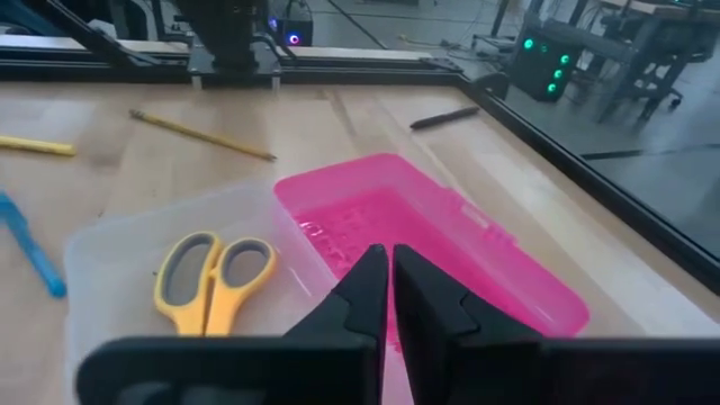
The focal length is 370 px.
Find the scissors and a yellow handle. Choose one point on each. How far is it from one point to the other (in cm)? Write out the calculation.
Scissors: pixel (204, 315), depth ≈ 21.8 cm
Yellow handle: pixel (231, 296), depth ≈ 22.7 cm
Offset across the image ≈ 1.6 cm
Depth offset = 22.7 - 21.8 = 0.9 cm
Total distance = √(offset across the image² + depth offset²) = √(1.6² + 0.9²) = 1.8 cm
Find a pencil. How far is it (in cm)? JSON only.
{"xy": [149, 118], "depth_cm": 41.3}
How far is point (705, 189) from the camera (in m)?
2.331
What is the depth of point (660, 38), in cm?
267.9
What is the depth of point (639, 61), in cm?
276.7
